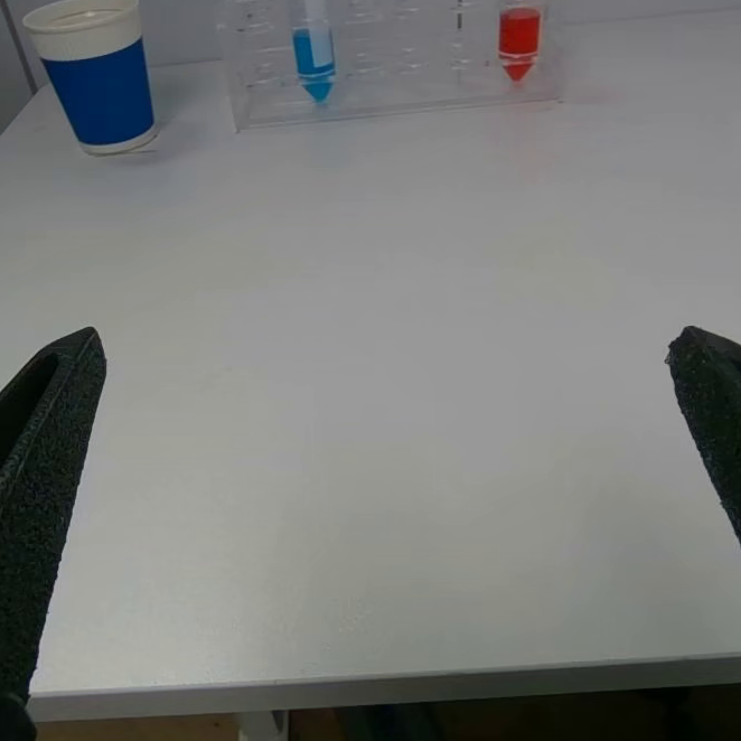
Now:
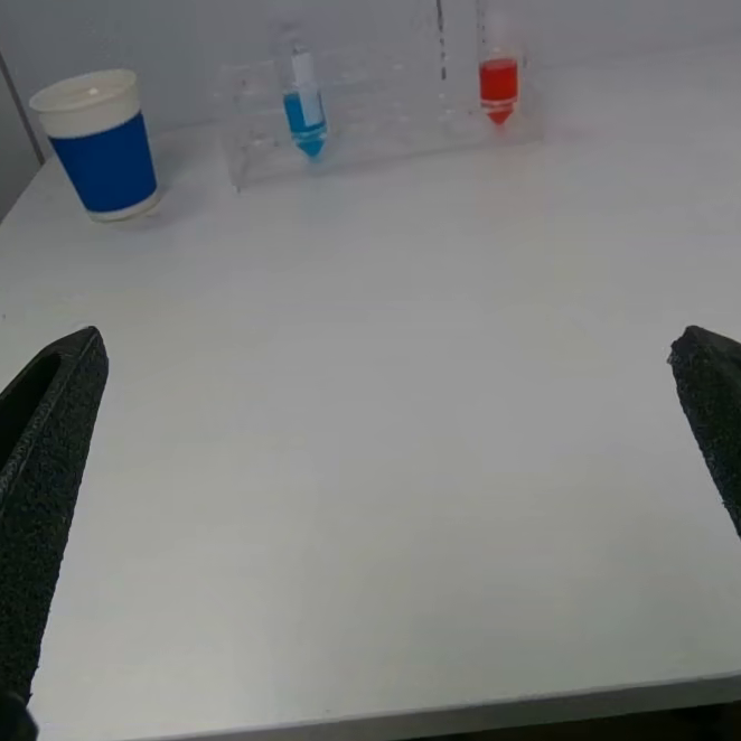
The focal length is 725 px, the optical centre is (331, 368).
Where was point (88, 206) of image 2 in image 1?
[81, 138]
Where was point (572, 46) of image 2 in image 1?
[595, 5]
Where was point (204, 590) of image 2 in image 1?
[182, 539]
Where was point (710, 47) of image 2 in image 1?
[737, 16]
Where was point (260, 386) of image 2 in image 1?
[252, 332]
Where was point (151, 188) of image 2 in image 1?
[148, 123]
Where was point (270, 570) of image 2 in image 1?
[253, 522]
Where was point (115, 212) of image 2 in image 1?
[109, 145]
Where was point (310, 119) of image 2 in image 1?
[319, 60]
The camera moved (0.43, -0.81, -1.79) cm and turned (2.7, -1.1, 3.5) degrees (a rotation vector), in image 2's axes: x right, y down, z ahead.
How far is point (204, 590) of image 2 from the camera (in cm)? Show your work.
Same point in image 1: (182, 539)
Lens distortion: small
With the camera's turn undone = (182, 539) rotated by (-2.7, 1.1, -3.5) degrees = (207, 583)
Parallax in y = 583 - 590 = -7 px, too small to triangulate
Depth by eye ≈ 28.3 cm
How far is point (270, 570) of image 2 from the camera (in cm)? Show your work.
Same point in image 1: (253, 522)
Lens distortion: small
With the camera's turn undone = (253, 522) rotated by (-2.7, 1.1, -3.5) degrees = (277, 562)
Parallax in y = 562 - 570 = -8 px, too small to triangulate
Depth by eye ≈ 28.5 cm
